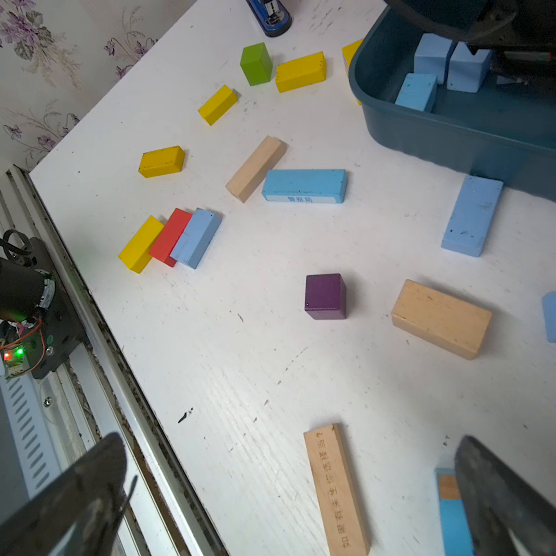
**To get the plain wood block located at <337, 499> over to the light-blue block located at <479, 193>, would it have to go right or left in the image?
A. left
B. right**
B

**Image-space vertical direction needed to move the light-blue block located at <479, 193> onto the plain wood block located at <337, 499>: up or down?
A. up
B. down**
B

